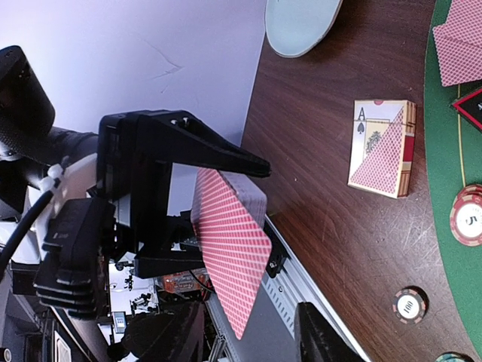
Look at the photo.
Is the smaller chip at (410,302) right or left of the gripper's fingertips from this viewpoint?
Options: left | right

right

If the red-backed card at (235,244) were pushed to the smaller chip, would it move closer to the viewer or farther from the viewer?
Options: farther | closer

farther

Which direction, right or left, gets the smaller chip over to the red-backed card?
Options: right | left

left

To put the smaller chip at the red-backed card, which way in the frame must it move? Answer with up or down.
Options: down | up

up

